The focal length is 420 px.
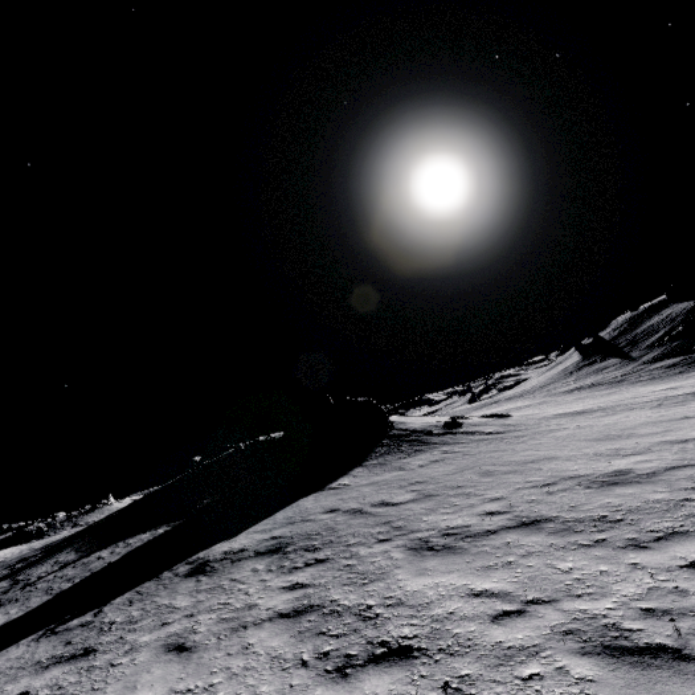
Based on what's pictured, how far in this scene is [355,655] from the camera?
15.6ft

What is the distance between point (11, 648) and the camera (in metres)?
8.86

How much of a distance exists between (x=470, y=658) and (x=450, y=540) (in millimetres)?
3615

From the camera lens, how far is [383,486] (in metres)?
14.3

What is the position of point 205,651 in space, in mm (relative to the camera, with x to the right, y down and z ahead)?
(-1914, 4113, 5859)

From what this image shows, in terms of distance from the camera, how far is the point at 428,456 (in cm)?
1835

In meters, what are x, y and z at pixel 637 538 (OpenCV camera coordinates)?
(3.99, 2.63, 5.99)

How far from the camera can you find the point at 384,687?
4.09 m

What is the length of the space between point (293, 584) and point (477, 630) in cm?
400

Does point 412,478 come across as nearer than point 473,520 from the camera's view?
No

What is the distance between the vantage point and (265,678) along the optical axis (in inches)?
189

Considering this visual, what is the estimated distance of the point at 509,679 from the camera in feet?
12.3

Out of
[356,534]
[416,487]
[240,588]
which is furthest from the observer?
[416,487]

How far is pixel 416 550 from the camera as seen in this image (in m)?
7.64

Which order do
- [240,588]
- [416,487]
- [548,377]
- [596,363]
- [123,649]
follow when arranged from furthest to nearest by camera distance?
[548,377]
[596,363]
[416,487]
[240,588]
[123,649]

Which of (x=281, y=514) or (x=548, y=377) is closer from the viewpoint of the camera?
(x=281, y=514)

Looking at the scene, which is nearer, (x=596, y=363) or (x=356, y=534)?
(x=356, y=534)

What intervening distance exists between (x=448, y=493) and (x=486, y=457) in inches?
170

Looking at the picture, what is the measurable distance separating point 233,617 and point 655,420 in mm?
15731

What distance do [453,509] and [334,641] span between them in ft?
17.2

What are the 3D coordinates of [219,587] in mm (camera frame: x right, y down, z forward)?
(-2595, 4843, 8712)

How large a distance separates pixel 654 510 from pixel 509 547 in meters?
2.39

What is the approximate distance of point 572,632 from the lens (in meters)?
4.20
